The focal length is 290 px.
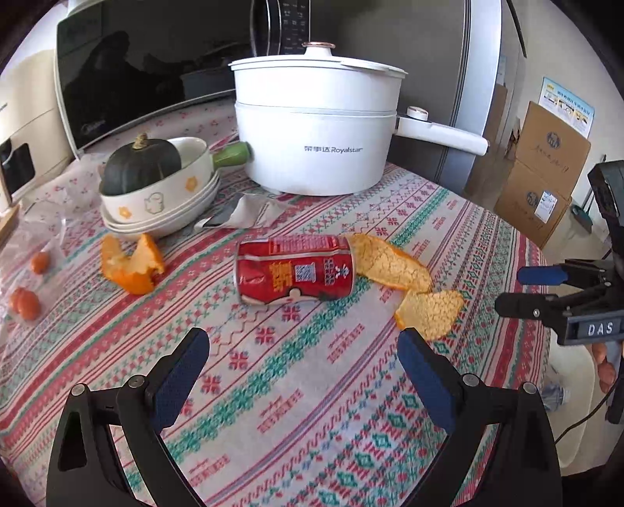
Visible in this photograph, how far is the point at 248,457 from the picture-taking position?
0.12 metres

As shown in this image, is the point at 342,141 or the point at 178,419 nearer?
the point at 178,419

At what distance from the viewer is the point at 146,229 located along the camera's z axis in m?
0.21

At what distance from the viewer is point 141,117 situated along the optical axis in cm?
25.2

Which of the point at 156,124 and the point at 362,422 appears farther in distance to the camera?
the point at 156,124

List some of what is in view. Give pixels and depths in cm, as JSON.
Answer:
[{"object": "dark green squash", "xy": [140, 166], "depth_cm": 18.8}, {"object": "tabletop", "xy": [312, 389], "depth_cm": 15.0}]

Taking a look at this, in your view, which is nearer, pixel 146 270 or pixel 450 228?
pixel 146 270

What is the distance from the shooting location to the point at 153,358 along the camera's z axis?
0.16m

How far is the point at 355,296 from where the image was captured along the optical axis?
0.670 feet

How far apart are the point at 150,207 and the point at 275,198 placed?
158 mm

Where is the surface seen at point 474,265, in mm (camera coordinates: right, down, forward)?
(197, 2, 229)

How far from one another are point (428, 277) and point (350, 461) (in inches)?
6.23

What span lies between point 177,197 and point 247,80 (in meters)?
0.15

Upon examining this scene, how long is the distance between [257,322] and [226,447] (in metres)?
0.10

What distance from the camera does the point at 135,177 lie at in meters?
0.19

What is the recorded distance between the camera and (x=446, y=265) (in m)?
0.23

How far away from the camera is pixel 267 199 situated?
229 mm

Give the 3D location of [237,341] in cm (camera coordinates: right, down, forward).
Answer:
(-5.2, 6.0, 17.4)
